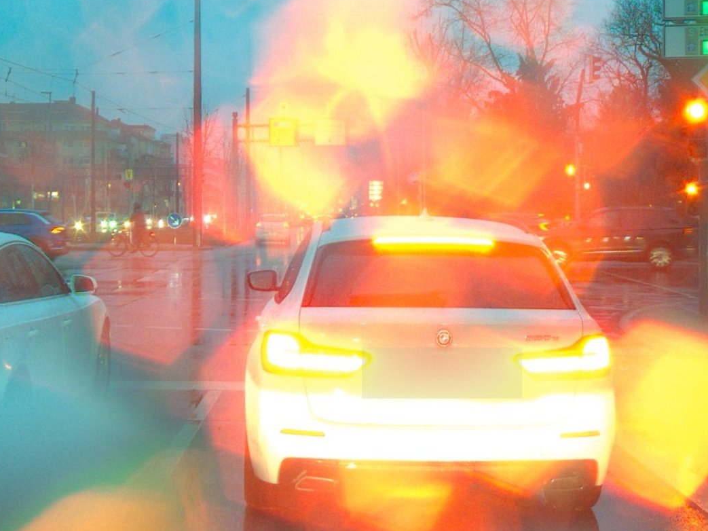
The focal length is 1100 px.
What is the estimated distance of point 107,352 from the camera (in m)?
8.75

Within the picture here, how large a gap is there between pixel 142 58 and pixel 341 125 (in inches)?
893

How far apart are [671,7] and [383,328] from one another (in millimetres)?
12840

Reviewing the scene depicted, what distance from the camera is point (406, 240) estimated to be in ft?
16.5

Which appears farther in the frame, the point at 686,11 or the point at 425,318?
the point at 686,11

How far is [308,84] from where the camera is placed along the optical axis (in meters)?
68.8

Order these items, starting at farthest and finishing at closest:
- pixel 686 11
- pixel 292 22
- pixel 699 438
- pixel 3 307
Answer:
1. pixel 292 22
2. pixel 686 11
3. pixel 3 307
4. pixel 699 438

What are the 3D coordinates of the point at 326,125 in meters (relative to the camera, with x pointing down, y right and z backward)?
(-8.43, -1.70, -68.97)

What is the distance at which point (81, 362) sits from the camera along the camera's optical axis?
735 centimetres

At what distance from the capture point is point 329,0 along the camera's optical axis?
67.8 metres

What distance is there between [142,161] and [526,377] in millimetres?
45185

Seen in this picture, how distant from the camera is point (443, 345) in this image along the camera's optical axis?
4.88m

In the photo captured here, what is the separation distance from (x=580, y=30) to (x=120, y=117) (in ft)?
114

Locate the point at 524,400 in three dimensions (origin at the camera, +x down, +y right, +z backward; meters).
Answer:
(0.57, 0.75, -4.88)

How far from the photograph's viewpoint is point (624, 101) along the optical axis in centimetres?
1660

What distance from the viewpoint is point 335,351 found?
4900mm

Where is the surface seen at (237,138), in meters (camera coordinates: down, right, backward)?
(-7.60, -7.33, -68.90)

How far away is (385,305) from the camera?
492 cm

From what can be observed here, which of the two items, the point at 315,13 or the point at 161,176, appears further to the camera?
the point at 315,13

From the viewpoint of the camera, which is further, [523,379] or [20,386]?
[20,386]

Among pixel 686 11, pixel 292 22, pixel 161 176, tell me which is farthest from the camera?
pixel 292 22

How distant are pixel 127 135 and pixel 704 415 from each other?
4530cm

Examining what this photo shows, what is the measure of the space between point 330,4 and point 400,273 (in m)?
64.9
